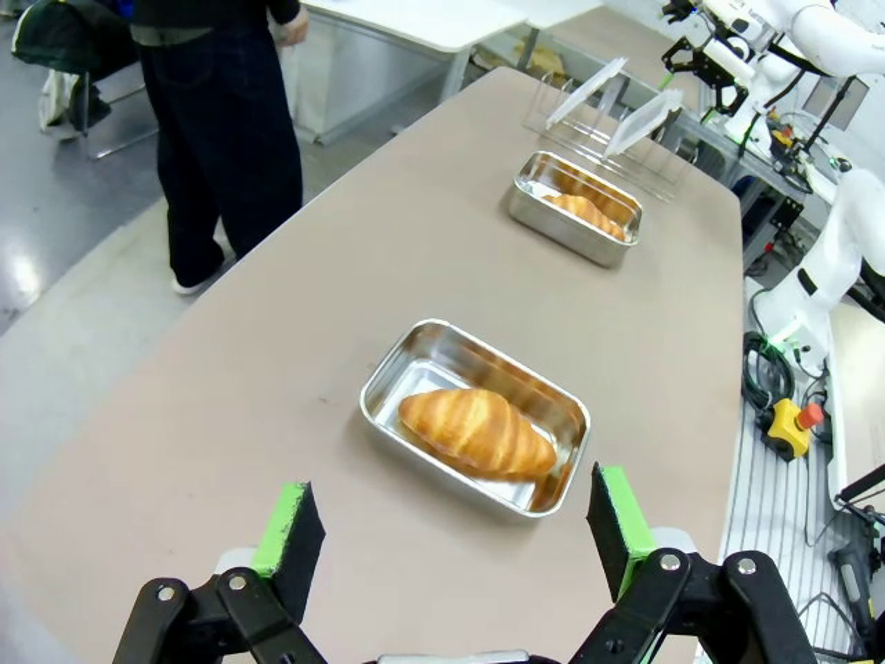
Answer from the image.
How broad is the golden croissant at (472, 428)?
Roughly 7.2 cm
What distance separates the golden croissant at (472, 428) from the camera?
Roughly 42.0 cm
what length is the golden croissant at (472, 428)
Roughly 12.8 cm
